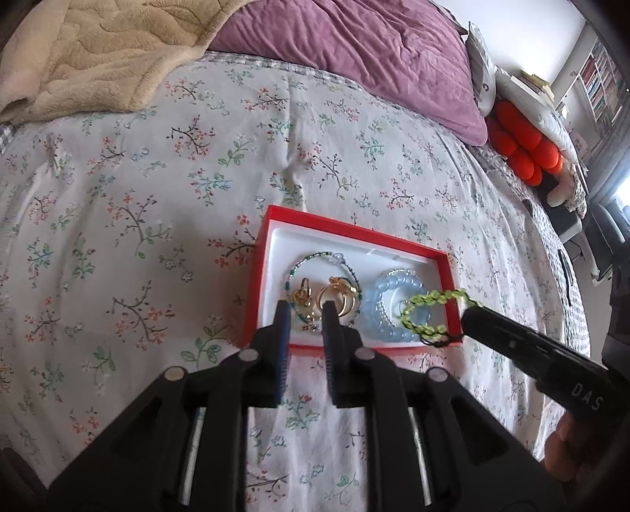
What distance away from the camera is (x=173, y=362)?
0.14 meters

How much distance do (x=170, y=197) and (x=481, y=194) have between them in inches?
20.00

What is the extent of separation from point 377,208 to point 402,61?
0.44 meters

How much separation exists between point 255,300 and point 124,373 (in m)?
0.12

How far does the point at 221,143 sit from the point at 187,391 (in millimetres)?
248

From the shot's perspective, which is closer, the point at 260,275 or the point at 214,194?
the point at 260,275

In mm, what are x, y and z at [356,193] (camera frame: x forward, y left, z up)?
(281, -62, 65)

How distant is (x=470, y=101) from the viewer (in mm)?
504

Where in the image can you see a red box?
(272,221)

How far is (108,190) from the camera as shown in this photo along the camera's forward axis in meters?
0.18

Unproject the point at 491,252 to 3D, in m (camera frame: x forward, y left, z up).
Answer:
(0.332, -0.324, -0.008)

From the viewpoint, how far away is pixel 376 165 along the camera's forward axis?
30.2 centimetres

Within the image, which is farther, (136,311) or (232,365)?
(136,311)

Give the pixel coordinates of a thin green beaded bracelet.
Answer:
[311,258]

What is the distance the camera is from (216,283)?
0.583 feet

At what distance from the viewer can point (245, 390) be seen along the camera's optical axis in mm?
66

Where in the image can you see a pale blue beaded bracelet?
(371, 307)

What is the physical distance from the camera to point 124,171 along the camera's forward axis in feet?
0.65

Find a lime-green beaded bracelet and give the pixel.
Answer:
[429, 301]

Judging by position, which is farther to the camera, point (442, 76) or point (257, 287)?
point (442, 76)

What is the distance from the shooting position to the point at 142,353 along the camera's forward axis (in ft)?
0.43
